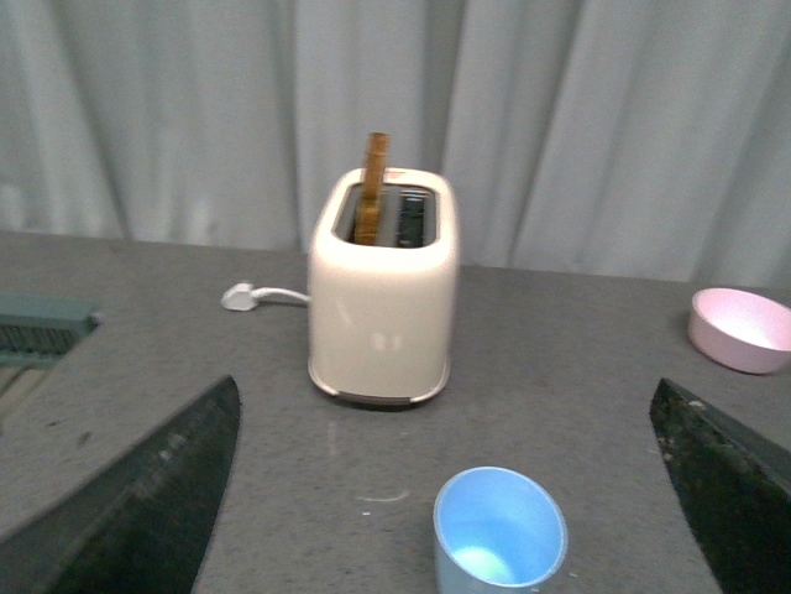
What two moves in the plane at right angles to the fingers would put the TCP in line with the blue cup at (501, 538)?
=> 0.066 m to the right, 0.255 m down.
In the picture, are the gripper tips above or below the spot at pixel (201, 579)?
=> Above.
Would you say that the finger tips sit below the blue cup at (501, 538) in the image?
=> No.
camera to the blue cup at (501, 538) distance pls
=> ~0.352 m.
